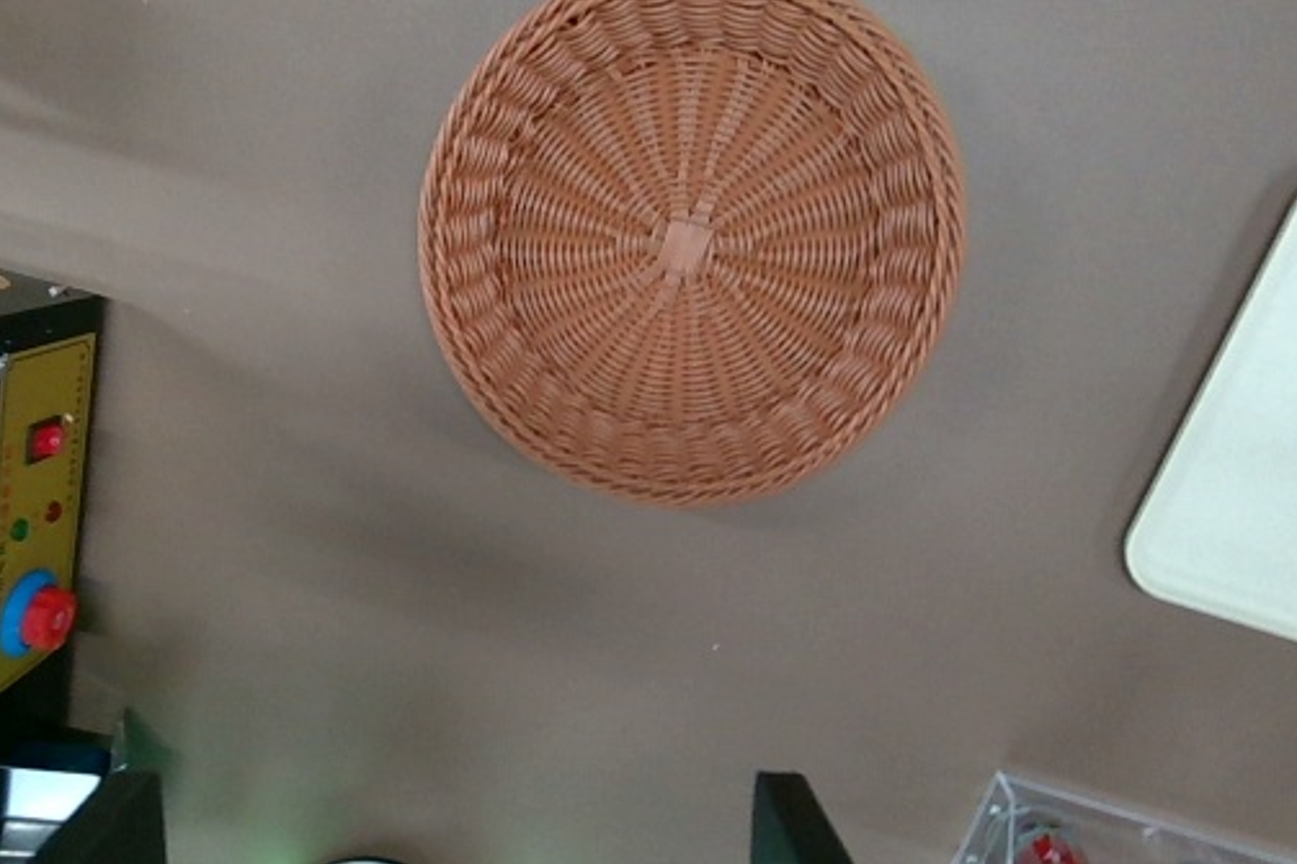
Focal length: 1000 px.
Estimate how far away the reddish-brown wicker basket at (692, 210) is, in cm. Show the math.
Physical size ≈ 28.7 cm
Edge pixels: (455, 108), (933, 347)
Apparent size = √((933 - 455)² + (347 - 108)²) = 534 px
Depth = focal length · physical size / apparent size = 1000 · 28.7 / 534 = 53.7 cm
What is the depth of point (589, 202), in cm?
58.6
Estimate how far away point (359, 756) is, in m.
0.726
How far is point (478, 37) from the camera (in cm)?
57.6
